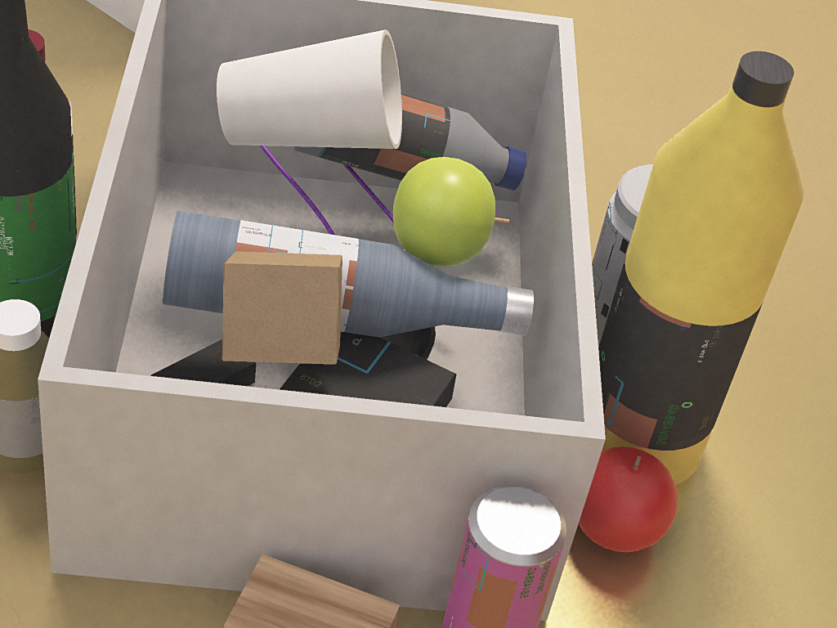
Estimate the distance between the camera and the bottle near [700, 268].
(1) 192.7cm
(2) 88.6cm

2

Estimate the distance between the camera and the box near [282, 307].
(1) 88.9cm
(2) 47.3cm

1

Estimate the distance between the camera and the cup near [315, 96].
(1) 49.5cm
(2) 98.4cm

2

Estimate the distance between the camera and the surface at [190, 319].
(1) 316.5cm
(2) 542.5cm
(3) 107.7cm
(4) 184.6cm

3

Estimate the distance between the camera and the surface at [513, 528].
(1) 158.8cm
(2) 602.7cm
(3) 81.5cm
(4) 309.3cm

3

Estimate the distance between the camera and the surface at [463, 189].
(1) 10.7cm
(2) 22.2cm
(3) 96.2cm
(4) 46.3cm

3

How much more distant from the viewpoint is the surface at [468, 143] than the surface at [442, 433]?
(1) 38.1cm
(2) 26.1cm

2

